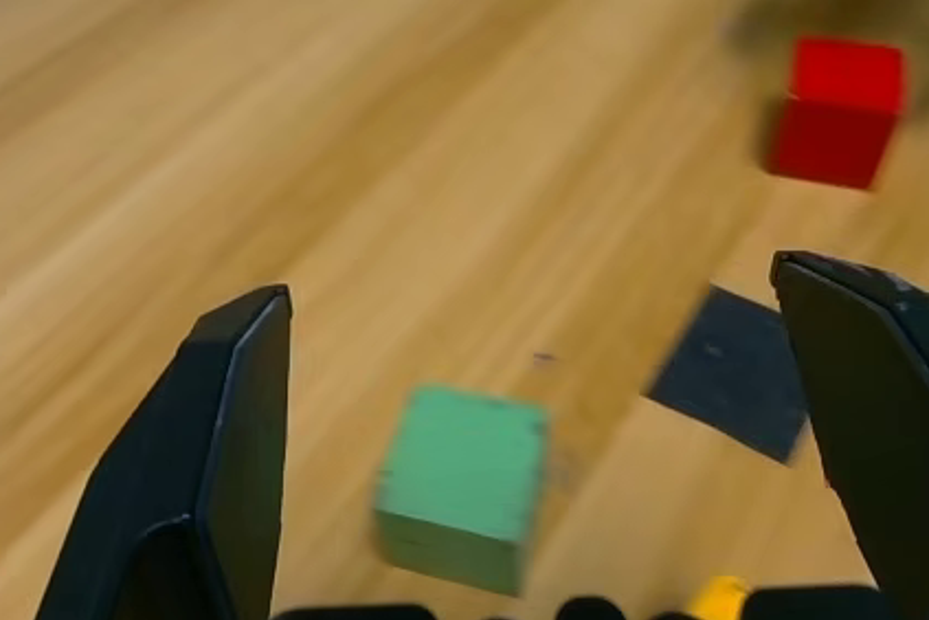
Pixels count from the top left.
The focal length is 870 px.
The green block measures 4.3 centimeters across.
